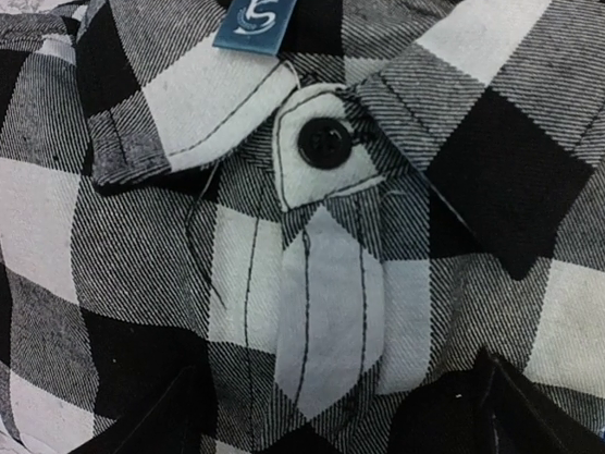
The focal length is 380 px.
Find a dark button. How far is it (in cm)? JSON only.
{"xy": [324, 142], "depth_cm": 8.2}
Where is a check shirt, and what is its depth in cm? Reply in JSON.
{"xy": [501, 212], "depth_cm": 7.3}
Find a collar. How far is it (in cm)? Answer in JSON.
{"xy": [506, 103], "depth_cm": 7.4}
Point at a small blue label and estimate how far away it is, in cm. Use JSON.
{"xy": [255, 24], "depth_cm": 7.9}
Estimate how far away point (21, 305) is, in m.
0.084
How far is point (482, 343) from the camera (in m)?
0.081
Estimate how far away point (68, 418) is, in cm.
7.9
